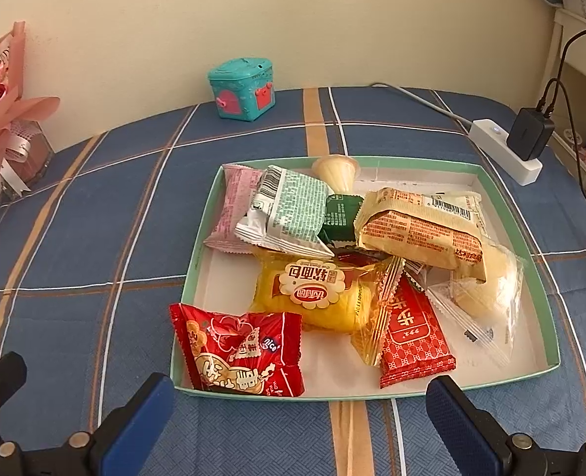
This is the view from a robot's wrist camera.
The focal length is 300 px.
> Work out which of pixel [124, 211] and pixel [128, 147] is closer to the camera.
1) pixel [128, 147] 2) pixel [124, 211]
2) pixel [124, 211]
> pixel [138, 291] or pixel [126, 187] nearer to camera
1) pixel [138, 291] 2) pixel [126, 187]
1) pixel [138, 291]
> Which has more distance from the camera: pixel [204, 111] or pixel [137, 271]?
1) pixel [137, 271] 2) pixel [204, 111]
2) pixel [204, 111]
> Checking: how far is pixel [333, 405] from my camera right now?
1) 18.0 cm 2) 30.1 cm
1) 18.0 cm
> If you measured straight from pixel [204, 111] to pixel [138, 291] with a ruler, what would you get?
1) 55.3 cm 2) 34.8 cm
2) 34.8 cm
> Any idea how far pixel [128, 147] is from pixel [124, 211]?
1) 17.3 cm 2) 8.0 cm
1) 17.3 cm
